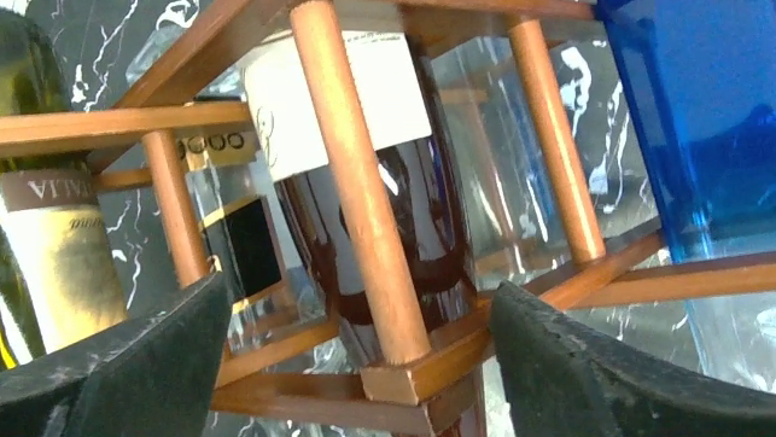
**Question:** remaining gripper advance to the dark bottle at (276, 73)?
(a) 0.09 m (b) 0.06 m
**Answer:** b

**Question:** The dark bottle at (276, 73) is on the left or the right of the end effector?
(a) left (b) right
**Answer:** a

